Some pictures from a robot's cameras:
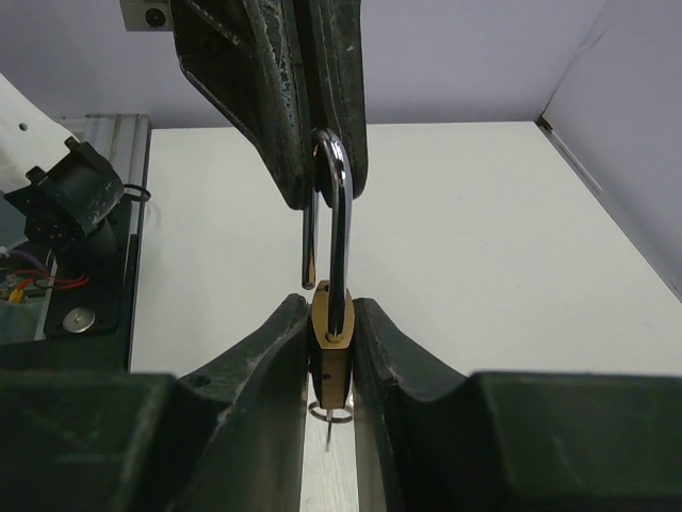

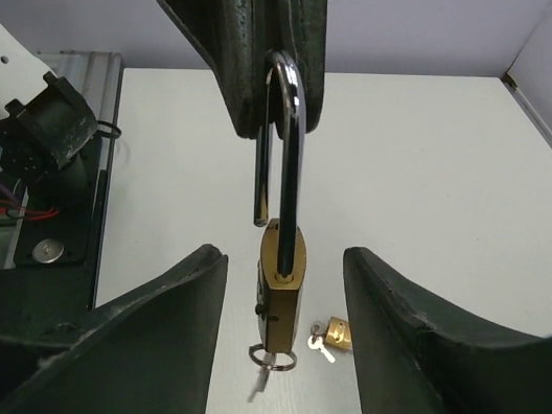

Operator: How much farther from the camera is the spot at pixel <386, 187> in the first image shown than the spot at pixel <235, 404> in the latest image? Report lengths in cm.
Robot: 25 centimeters
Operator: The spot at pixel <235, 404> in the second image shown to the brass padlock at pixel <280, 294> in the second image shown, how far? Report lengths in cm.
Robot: 32 centimeters
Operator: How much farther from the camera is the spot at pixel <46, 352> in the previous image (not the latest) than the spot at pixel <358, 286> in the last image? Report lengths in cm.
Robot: 29 centimeters
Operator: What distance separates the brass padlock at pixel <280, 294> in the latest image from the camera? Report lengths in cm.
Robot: 11 centimeters
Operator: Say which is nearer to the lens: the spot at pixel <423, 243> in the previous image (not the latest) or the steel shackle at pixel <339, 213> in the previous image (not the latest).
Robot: The steel shackle at pixel <339, 213> in the previous image (not the latest)
